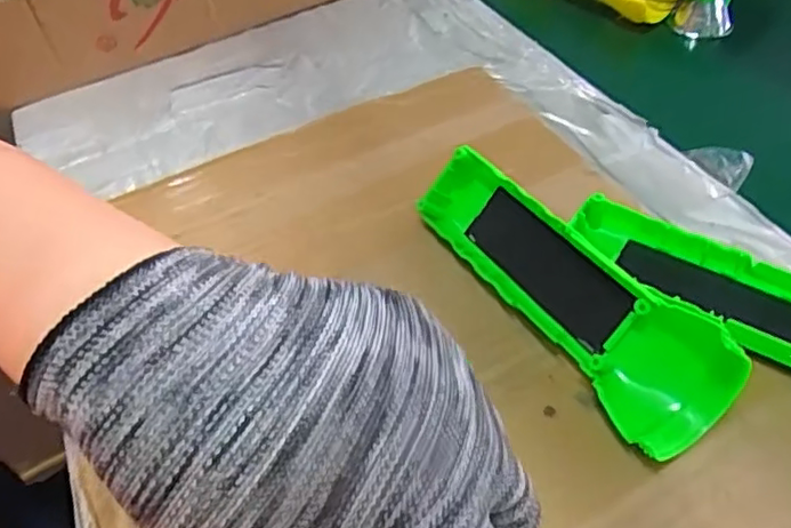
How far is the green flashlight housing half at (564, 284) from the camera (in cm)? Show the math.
Edges: (418, 201), (721, 417)
Actual span: about 16.2 cm
Apparent span = sqrt((721 - 418)^2 + (417 - 201)^2) = 372 px
Focal length: about 680 px
Depth = focal length * actual span / apparent span = 680 * 16.2 / 372 = 29.6 cm
